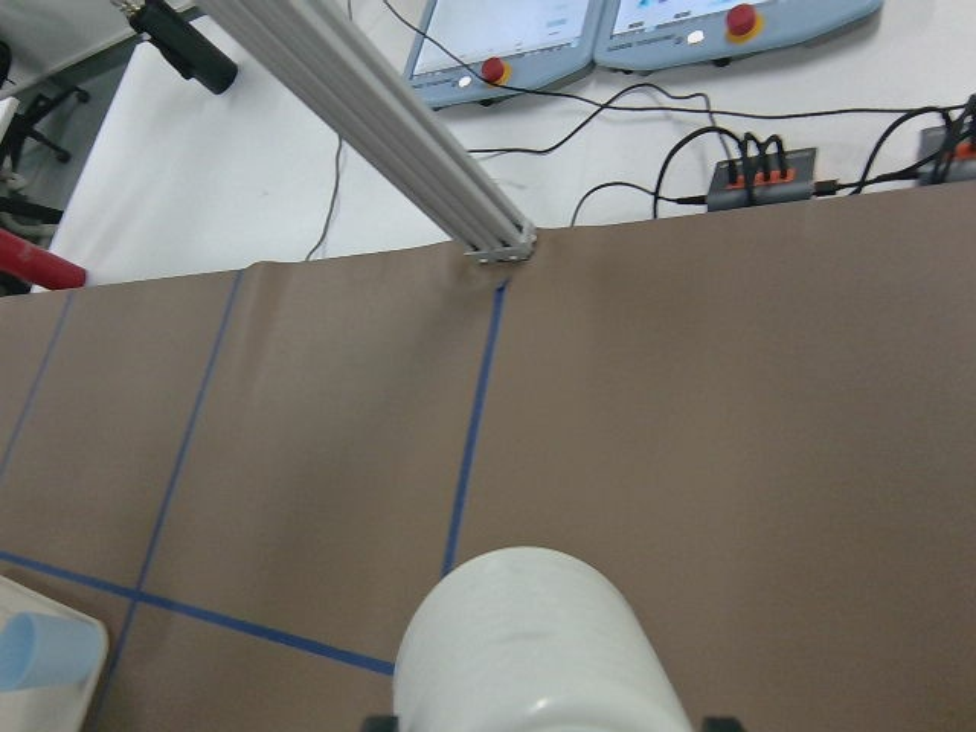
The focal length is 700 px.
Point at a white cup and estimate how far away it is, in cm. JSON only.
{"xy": [523, 644], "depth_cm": 15.0}
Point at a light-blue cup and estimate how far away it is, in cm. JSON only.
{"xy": [46, 648], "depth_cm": 70.4}
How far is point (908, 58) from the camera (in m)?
0.652
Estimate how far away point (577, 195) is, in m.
0.796
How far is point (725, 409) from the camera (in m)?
0.518
